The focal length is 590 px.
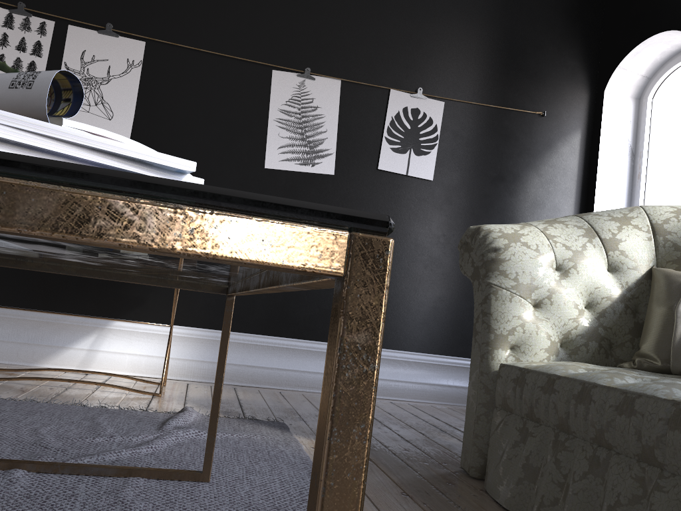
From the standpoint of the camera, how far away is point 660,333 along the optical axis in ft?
6.40

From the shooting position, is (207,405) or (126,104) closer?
(207,405)

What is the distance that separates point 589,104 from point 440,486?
3523 millimetres

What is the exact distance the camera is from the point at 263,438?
228 centimetres

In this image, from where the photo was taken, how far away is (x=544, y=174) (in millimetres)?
4311

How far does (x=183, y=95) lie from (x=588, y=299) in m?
2.75

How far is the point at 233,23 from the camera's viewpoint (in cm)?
385

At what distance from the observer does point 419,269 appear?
405 cm

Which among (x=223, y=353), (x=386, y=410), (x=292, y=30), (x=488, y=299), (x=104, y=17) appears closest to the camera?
(x=223, y=353)

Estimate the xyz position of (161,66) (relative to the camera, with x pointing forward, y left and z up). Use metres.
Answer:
(3.73, 1.13, 1.27)

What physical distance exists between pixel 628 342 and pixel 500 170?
227 centimetres

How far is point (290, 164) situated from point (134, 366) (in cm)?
160

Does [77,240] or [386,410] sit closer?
[77,240]

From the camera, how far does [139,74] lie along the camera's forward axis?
3.69 metres

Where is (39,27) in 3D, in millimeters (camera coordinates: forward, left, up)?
(3570, 1822, 1450)

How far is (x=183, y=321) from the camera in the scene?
12.1 feet

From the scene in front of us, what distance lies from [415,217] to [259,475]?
2.60m

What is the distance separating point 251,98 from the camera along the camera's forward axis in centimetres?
385

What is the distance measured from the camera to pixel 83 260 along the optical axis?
1.08 metres

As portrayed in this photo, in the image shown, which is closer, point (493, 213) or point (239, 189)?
point (239, 189)

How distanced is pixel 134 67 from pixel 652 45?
346cm

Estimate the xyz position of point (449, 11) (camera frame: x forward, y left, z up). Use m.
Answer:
(4.20, -0.78, 1.82)

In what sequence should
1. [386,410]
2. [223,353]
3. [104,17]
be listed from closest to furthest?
[223,353] → [386,410] → [104,17]
